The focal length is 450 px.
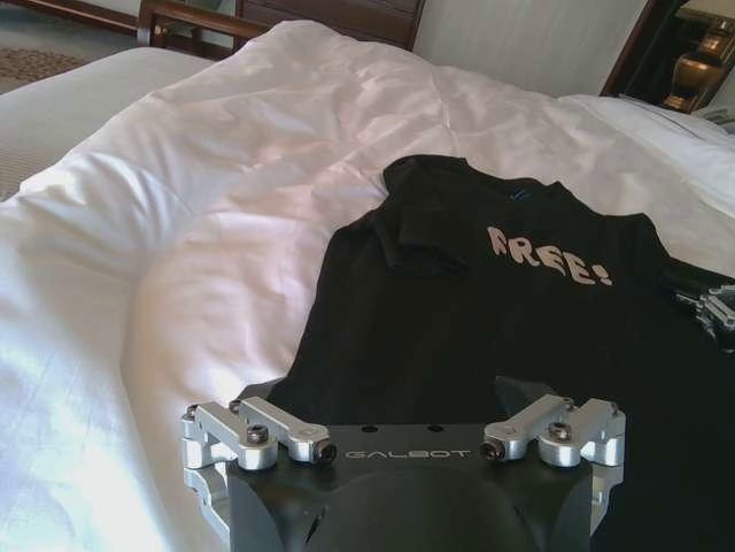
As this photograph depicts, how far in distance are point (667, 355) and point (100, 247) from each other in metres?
0.520

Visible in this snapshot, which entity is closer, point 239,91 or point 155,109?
point 155,109

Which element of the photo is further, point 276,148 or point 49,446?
point 276,148

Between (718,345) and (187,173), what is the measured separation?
23.14 inches

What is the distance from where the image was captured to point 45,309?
0.883 feet

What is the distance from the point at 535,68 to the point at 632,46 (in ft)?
2.113

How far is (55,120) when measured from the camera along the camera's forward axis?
0.903m

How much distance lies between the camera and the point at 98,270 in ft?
1.105

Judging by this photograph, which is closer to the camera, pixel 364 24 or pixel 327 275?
pixel 327 275

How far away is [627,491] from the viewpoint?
30.2cm

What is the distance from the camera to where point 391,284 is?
16.15 inches

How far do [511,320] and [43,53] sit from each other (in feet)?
10.179

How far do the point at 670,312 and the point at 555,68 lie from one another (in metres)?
3.452

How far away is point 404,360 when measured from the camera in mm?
345

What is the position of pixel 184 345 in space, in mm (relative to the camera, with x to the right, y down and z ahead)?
(-133, 45, 324)

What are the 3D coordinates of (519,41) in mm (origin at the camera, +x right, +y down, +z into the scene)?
(1094, -1755, 3279)

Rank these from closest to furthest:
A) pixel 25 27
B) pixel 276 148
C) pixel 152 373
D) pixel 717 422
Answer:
pixel 152 373
pixel 717 422
pixel 276 148
pixel 25 27

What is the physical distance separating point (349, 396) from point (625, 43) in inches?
155.09

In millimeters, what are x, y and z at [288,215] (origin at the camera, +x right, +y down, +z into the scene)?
(-83, -69, 464)

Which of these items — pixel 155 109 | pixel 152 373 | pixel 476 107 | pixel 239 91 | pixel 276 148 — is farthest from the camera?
pixel 476 107

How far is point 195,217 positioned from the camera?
446mm

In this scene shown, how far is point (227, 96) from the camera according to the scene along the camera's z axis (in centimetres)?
67.2

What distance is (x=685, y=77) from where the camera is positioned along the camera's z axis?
2224 millimetres
